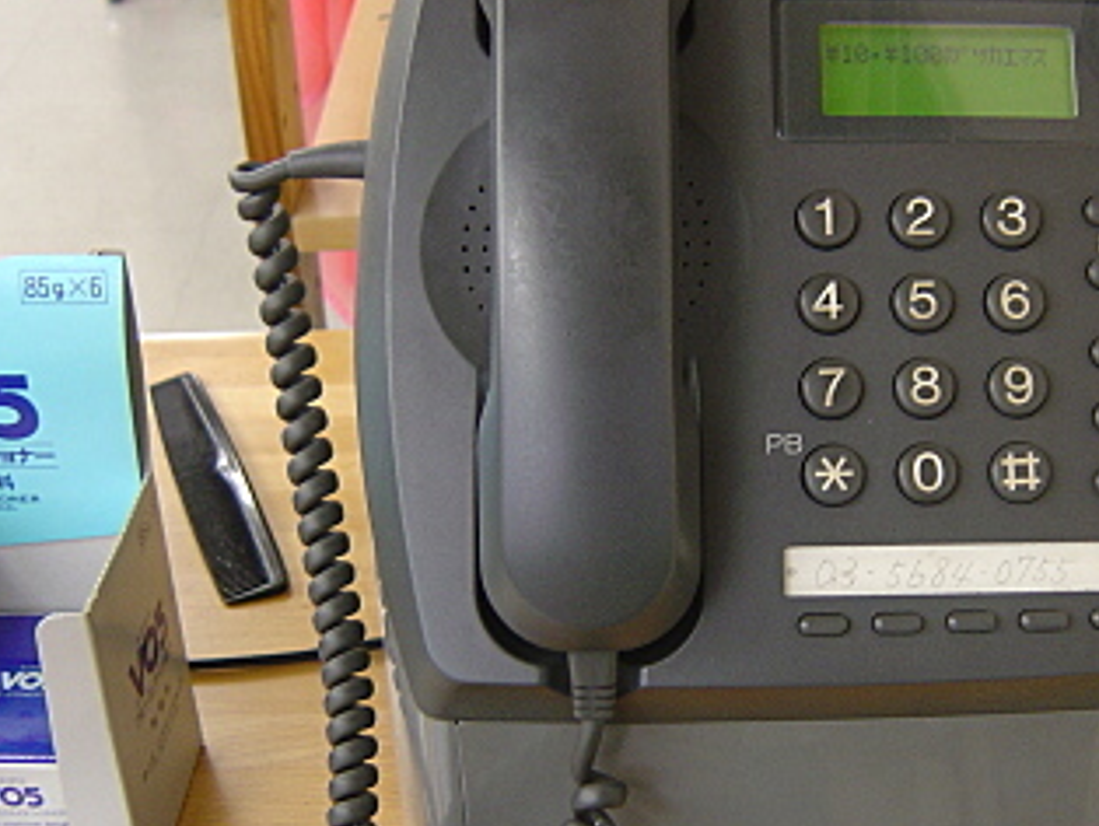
(1) What is the longest dimension of the green display screen at [946, 71]? Answer in a sentence.
Solution: That's around 2.4 in.
(2) From the camera, how far is the telephone keypad? Tell me briefly.
Solution: Close to 25.2 in.
(3) Estimate how far from the lens the green display screen at [946, 71] is. Answer in a sentence.
Solution: I'd say 26.0 in.
